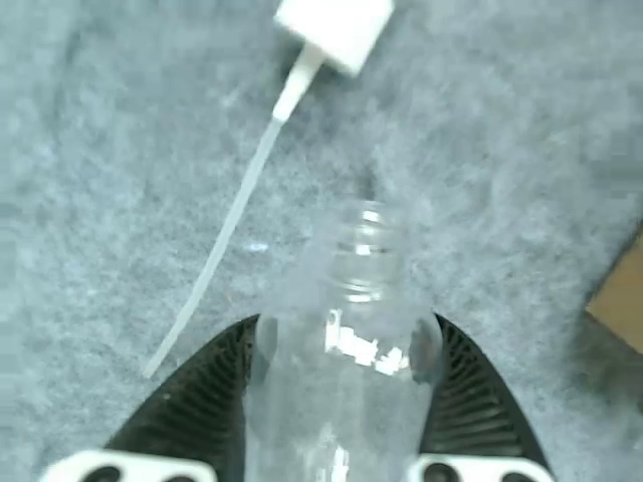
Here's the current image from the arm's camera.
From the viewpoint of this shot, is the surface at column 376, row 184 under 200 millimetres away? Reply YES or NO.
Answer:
YES
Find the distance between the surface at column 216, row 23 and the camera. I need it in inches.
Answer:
4.5 inches
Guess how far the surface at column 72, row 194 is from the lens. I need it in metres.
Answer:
0.128 metres
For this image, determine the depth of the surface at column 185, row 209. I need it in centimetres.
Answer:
13.0 centimetres
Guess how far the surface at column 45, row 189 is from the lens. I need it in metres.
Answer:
0.127 metres
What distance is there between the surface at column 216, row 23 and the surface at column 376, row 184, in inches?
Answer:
2.3 inches
